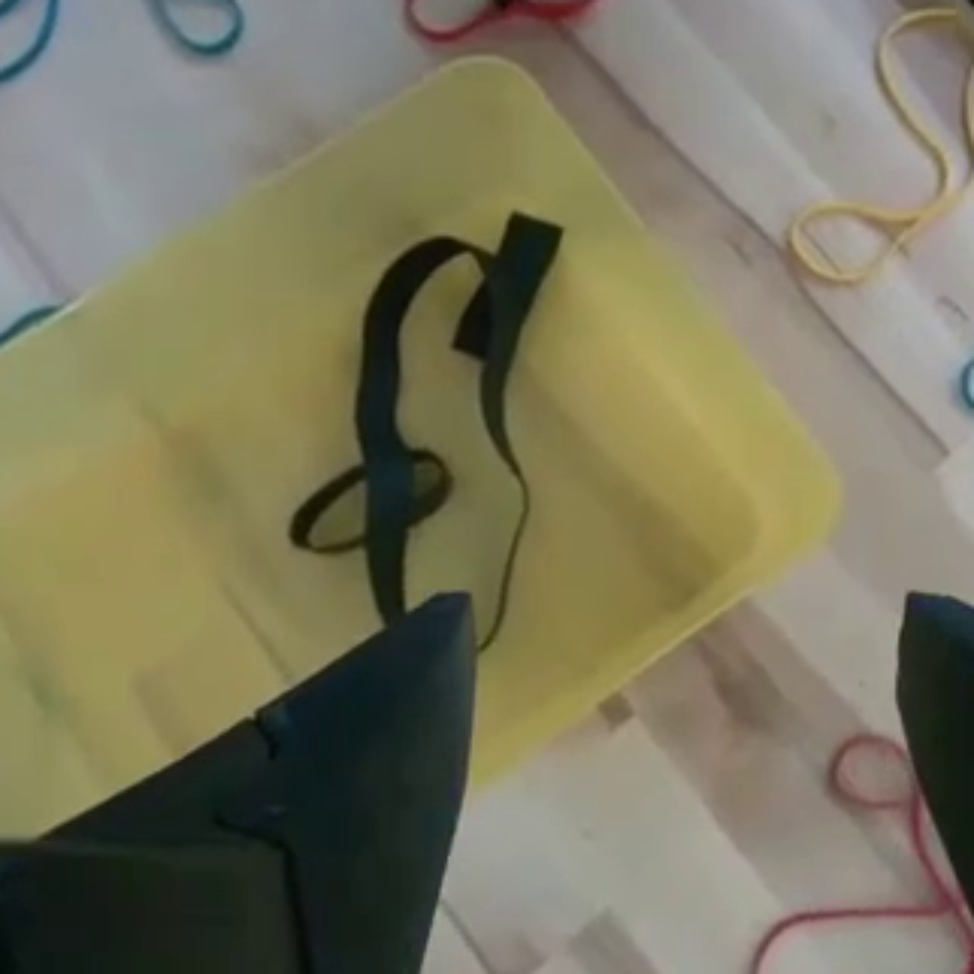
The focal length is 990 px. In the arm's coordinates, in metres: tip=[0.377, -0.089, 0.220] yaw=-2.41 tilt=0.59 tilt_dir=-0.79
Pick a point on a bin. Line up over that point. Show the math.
Bin: at (104, 542)
Going straight down, the gripper lands at: (669, 687)
Error right in the image ≈ -0.194 m
Error up in the image ≈ 0.048 m
Image right, in the arm's axes = (cos(yaw), sin(yaw)) = (cos(-2.41), sin(-2.41)) = (-0.744, -0.668)
Image up, in the arm's axes = (-sin(yaw), cos(yaw)) = (0.668, -0.744)
Move = error right · image right + error up · image up = -0.194 · (-0.744, -0.668) + 0.048 · (0.668, -0.744) = (0.176, 0.094) m
New position = tip + move = (0.377, -0.089) + (0.176, 0.094) = (0.553, 0.005) m
Distance to move = √(0.176² + 0.094²) = 0.200 m
Lined up already (within 0.02 m)? 0.200 ≥ 0.02, so no
